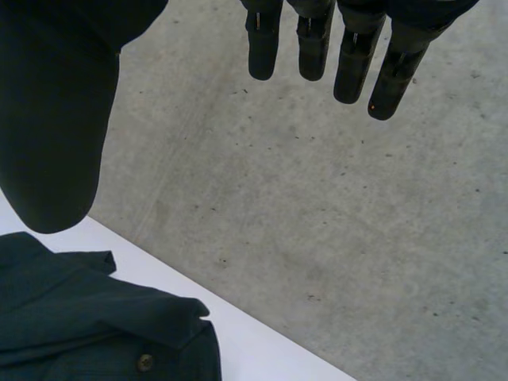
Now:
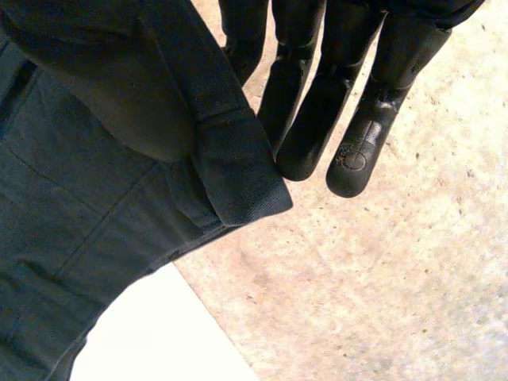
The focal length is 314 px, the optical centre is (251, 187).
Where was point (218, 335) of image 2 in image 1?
[296, 350]
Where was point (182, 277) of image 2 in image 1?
[234, 306]
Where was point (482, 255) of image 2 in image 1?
out of view
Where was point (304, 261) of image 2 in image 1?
[349, 235]
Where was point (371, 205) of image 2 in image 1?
[391, 149]
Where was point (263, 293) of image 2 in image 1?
[322, 286]
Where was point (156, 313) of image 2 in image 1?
[224, 351]
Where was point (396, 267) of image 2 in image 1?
[444, 199]
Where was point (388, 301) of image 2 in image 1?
[453, 237]
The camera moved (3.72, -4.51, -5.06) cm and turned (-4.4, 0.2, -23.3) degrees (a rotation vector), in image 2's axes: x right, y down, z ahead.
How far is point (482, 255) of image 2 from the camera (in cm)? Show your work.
Same point in image 1: out of view, so can't triangulate
Depth by eye ≈ 63.4 cm
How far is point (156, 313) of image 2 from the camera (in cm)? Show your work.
Same point in image 1: (224, 351)
Lens distortion: small
With the camera's turn undone = (224, 351) rotated by (4.4, -0.2, 23.3) degrees = (168, 299)
Shift in y = 299 − 313 = -14 px
Pixels from centre = 299 − 187 = 112 px
Depth = (focal length × move down − pixels from centre × move ahead) / shift = (314 × (-4.51) − 112 × (-5.06)) / (-14) = (-1416.14 − (-566.72)) / (-14) = -849.42 / (-14) = 60.7 cm
